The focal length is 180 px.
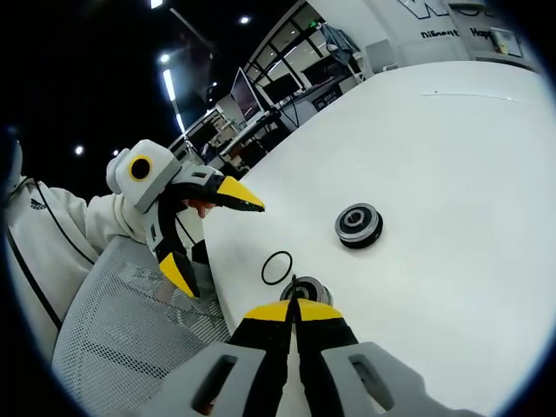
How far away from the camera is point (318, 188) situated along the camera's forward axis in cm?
26.3

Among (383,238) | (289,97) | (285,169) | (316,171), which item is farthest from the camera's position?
(289,97)

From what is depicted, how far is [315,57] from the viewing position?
263.4 centimetres

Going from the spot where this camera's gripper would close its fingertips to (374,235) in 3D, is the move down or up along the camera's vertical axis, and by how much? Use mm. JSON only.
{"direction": "up", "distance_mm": 43}

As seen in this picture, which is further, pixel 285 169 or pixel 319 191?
pixel 285 169

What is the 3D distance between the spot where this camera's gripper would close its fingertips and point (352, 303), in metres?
0.05

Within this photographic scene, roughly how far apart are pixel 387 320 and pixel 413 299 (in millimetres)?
23

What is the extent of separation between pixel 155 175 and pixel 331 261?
20.5 cm

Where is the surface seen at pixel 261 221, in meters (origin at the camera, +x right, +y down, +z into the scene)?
(-0.039, 0.014, 0.295)

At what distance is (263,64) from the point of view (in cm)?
355.4

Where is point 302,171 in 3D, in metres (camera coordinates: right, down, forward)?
(0.031, -0.078, 0.337)

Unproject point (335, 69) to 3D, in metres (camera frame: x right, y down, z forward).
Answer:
(0.657, -1.917, 1.824)

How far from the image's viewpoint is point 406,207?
0.480 ft

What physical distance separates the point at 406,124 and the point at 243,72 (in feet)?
2.15

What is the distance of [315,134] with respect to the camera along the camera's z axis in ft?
1.51

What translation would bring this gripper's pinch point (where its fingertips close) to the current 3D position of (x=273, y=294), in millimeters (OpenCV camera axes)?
(-17, 21, 50)

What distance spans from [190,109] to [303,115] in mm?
4047

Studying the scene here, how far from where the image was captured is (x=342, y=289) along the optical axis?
0.440ft

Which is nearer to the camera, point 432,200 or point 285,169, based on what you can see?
point 432,200

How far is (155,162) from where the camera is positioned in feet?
0.52

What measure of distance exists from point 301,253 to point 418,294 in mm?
126

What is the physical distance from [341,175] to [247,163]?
12.355 ft

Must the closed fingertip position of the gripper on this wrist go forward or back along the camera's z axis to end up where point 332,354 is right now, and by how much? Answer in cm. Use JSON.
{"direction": "back", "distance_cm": 7.8}

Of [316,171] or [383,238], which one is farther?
[316,171]

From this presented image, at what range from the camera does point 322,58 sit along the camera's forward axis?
7.407ft

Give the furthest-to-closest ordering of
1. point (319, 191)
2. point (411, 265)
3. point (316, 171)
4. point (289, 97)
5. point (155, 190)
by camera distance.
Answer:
point (289, 97)
point (316, 171)
point (319, 191)
point (155, 190)
point (411, 265)

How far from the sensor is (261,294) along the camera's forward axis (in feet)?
0.60
